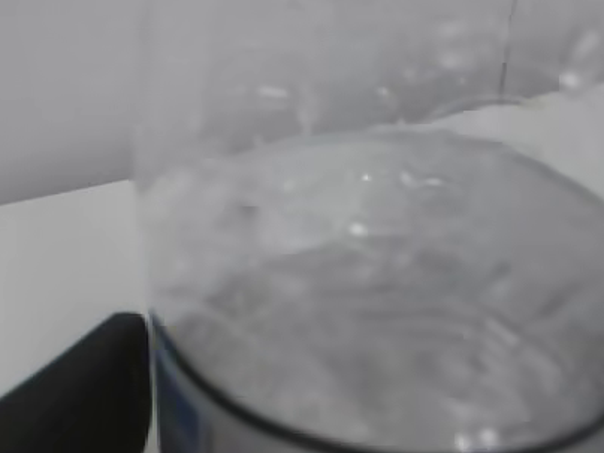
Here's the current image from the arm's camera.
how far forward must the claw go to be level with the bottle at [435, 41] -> around 37.0 cm
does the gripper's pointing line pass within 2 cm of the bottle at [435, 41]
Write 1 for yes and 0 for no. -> 0
